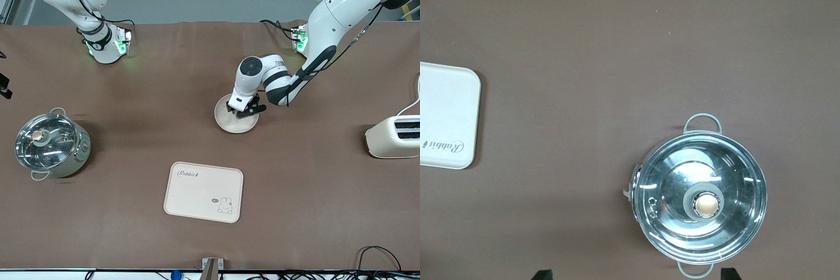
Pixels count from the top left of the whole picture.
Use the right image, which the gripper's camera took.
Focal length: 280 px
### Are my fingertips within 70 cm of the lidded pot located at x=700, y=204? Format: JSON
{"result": true}

